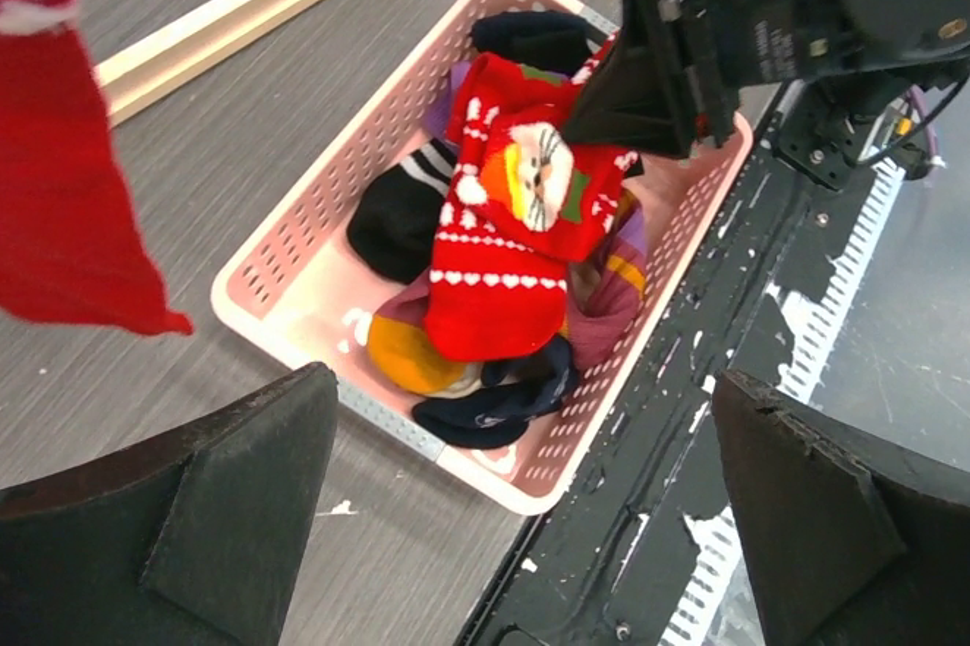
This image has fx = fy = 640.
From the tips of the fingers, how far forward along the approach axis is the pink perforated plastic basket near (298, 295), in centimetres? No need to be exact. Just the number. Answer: 18
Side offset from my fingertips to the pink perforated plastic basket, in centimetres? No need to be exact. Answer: left: 15
